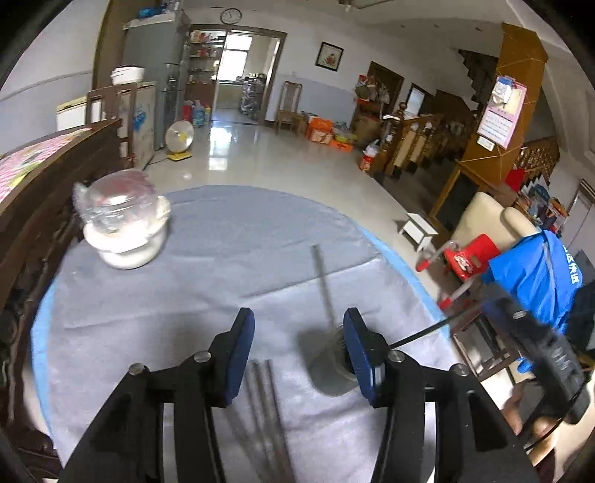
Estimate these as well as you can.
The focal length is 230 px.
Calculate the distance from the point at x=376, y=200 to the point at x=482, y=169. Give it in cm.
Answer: It comes to 125.3 centimeters.
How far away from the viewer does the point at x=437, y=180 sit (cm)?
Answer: It's 246.3 centimeters away.
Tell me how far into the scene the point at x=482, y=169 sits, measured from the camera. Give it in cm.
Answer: I'd say 140.7 centimeters.
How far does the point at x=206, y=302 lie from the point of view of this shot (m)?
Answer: It's 0.361 meters away.
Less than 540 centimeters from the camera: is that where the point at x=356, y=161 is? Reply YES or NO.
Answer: YES
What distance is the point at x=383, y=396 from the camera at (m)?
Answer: 0.063 meters.
